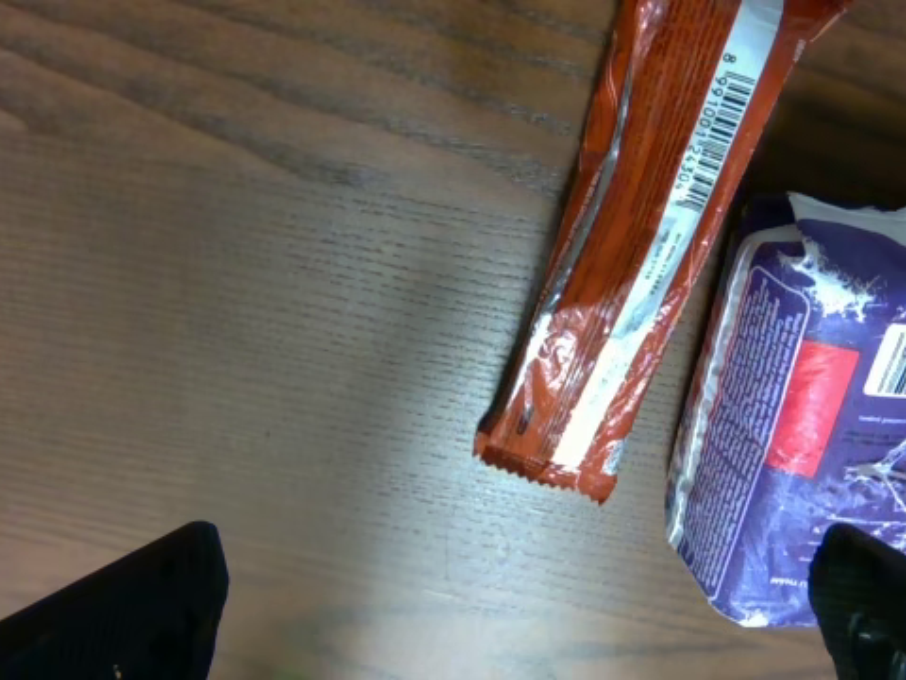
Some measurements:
How far ahead of your fingertips is the orange-red snack packet located at [703, 55], counting only the way the gripper faces? No need to be exact. 0.08m
In the approach direction, what's the distance between the fingertips and the purple packet located at [899, 414]? No need to be exact. 0.05m
Before approaching the orange-red snack packet located at [703, 55], how far must I move horizontally and vertically to be lined up? No need to be exact. right by 0.04m, up by 0.07m
